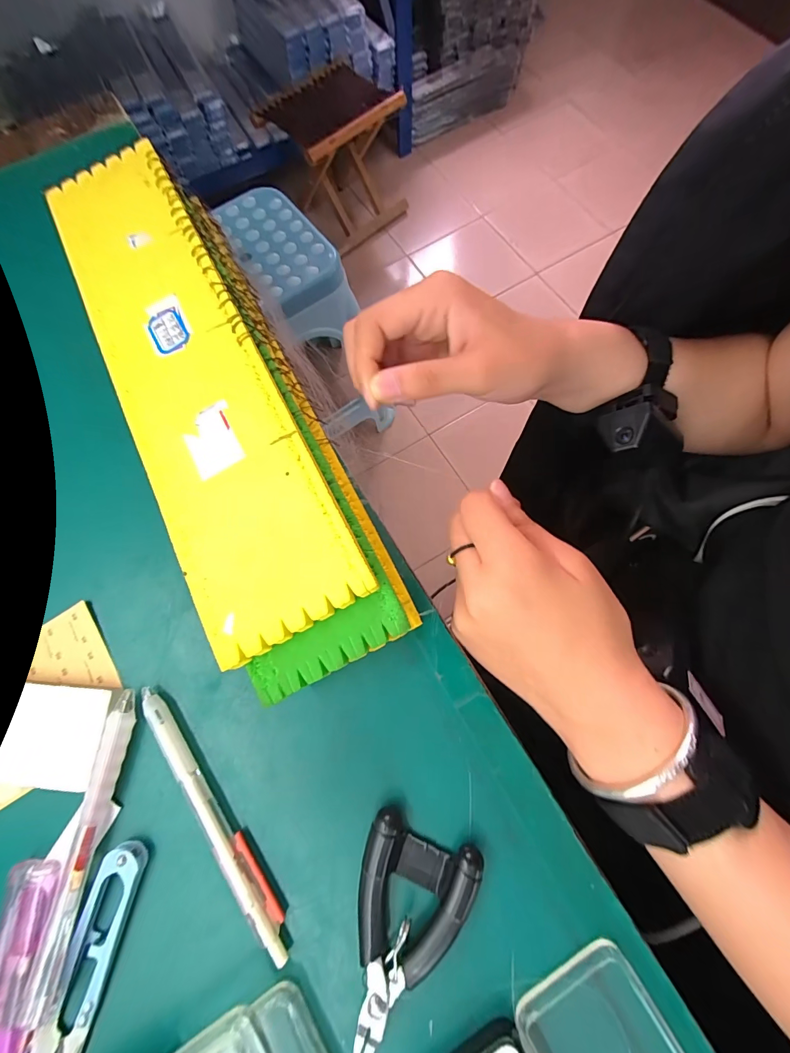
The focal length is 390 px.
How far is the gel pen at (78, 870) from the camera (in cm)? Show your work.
Edges: (123, 691), (35, 1052)
True size parallel to the image plane: about 18.2 cm
Size in pixels = sqrt((123 - 35)^2 + (1052 - 691)^2) = 372 px
Distance from the camera = focal length * true size / size in pixels = 390 * 18.2 / 372 = 19.1 cm
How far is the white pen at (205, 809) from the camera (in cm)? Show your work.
Edges: (147, 687), (285, 964)
True size parallel to the image plane: about 15.6 cm
Size in pixels = sqrt((285 - 147)^2 + (964 - 687)^2) = 309 px
Distance from the camera = focal length * true size / size in pixels = 390 * 15.6 / 309 = 19.7 cm
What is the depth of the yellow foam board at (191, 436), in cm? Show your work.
Edges: (76, 177), (302, 631)
True size parallel to the image plane: about 28.6 cm
Size in pixels = sqrt((302 - 76)^2 + (631 - 177)^2) = 507 px
Distance from the camera = focal length * true size / size in pixels = 390 * 28.6 / 507 = 22.0 cm
